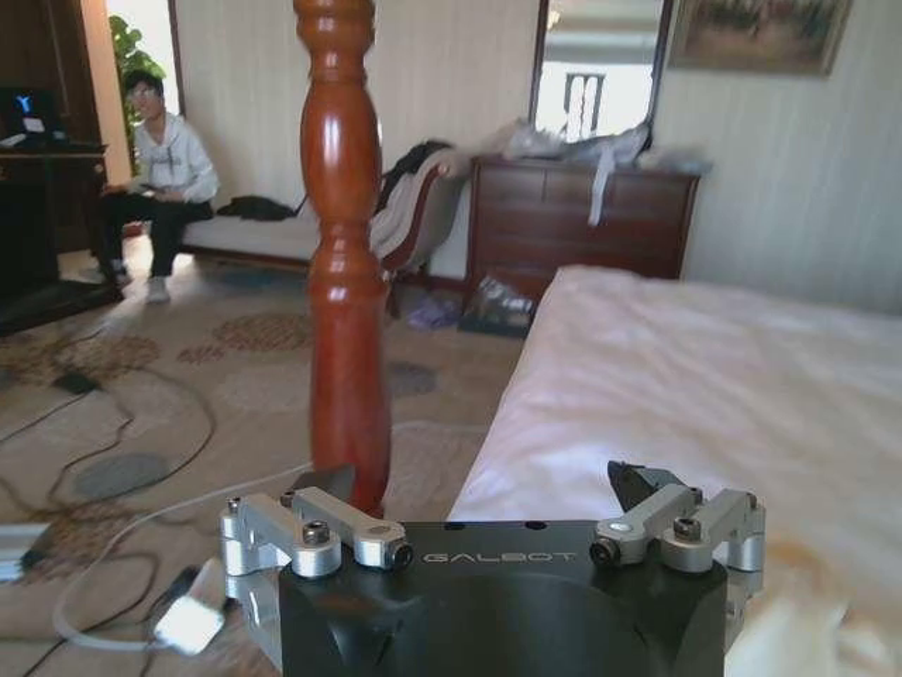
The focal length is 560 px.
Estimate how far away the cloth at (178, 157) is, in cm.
317.1
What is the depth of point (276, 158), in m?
3.812
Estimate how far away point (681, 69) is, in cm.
305.9
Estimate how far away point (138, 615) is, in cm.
117.8
